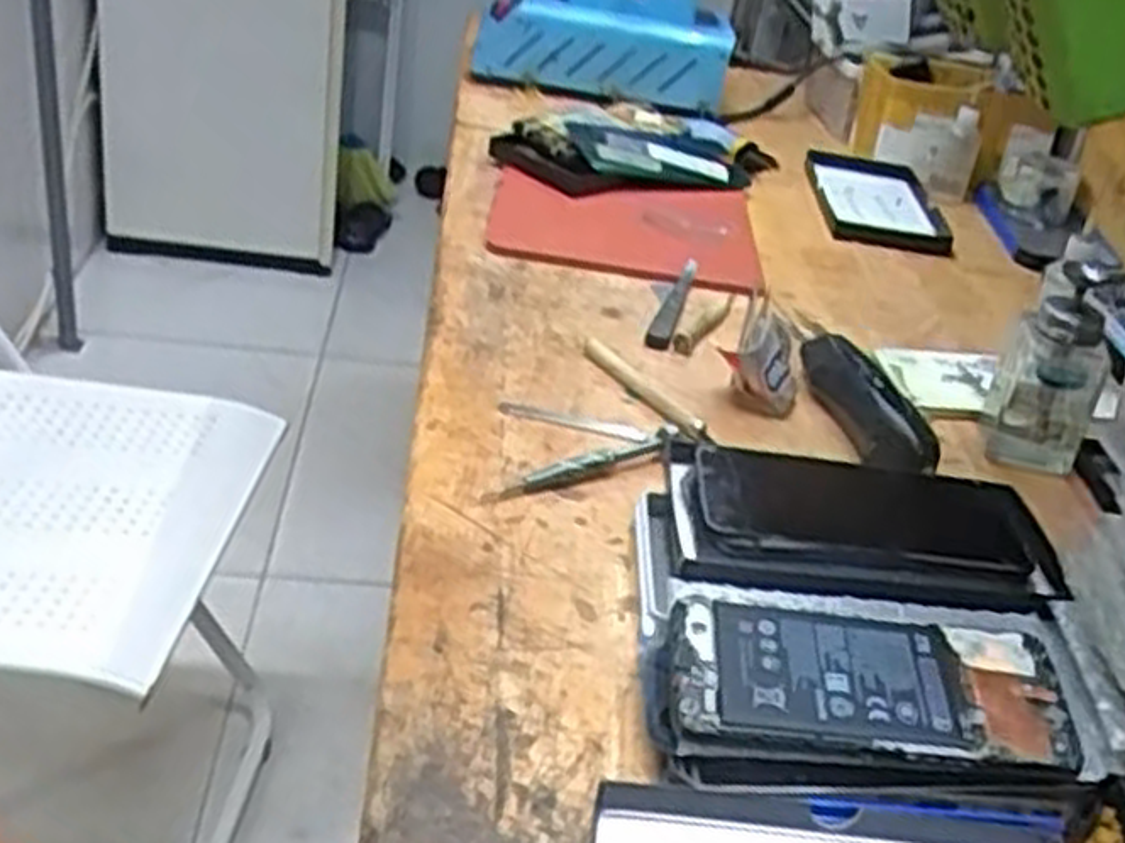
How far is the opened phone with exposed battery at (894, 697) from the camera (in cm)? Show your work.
Edges: (653, 681), (1067, 702)
Real span ≈ 16.9 cm
Span in pixels = √((1067 - 653)² + (702 - 681)²) = 415 px
Focal length ≈ 1240 px
Distance from the camera = focal length × real span / span in pixels = 1240 × 16.9 / 415 = 50.5 cm
